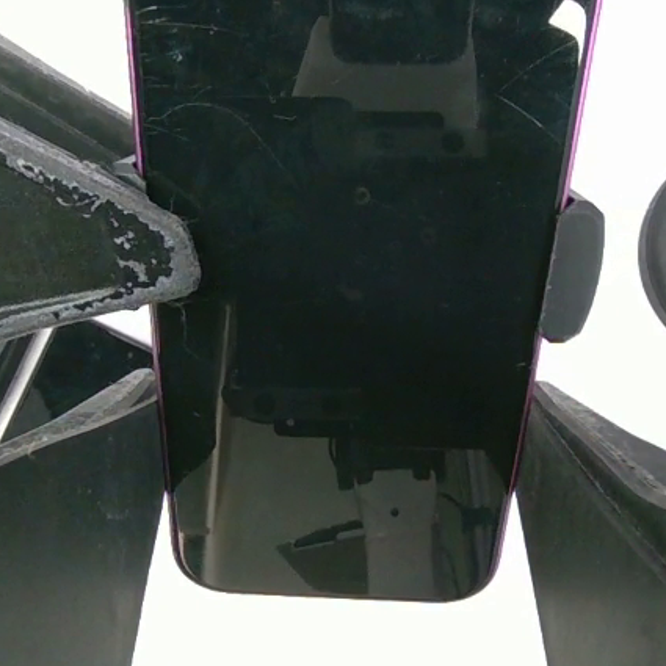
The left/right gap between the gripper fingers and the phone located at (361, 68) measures four millimetres right.
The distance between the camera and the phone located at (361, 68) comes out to one hundred three millimetres.
